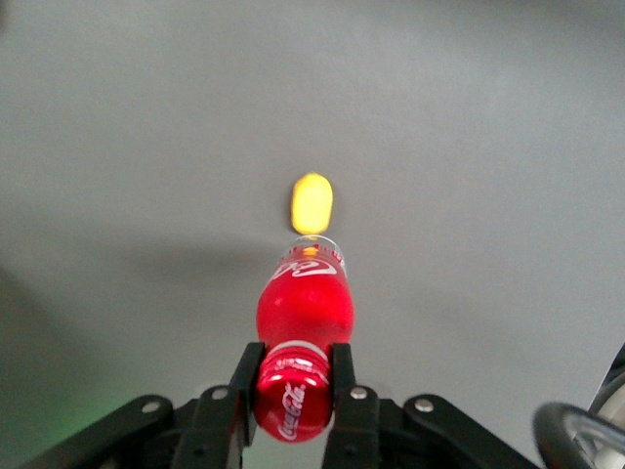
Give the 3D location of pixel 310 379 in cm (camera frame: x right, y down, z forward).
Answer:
(-0.2, 4.2, 10.9)

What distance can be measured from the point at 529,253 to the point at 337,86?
372 mm

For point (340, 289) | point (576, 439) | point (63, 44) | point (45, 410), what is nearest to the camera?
point (340, 289)

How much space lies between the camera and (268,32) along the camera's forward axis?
18.47 inches

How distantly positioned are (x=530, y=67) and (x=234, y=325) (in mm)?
544

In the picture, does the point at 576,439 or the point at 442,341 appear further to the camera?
the point at 442,341

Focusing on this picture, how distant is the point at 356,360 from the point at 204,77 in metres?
0.46

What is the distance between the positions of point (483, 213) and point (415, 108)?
0.588 ft

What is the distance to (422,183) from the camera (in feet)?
1.72

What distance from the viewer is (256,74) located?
47.9cm

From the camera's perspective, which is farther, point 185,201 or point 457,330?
point 457,330

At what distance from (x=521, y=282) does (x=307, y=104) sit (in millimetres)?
413

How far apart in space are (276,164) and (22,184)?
0.33 metres

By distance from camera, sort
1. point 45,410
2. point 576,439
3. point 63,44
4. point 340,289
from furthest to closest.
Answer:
1. point 45,410
2. point 63,44
3. point 576,439
4. point 340,289

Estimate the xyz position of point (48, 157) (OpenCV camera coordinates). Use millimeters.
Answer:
(-350, -101, 485)

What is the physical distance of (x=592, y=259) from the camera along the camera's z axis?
0.57 meters

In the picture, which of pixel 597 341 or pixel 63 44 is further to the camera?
pixel 597 341

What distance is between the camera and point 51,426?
1.875 feet

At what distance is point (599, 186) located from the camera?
0.54 metres

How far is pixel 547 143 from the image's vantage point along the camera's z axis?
52.2 centimetres

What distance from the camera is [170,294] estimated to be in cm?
53.7

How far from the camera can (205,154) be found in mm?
497

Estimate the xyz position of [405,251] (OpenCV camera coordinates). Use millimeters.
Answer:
(129, 24, 545)
